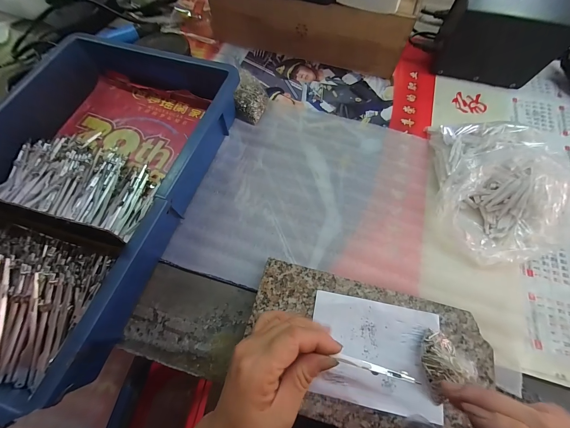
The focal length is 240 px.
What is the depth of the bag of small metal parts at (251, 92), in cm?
40.1
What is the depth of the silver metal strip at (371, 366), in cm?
20.0
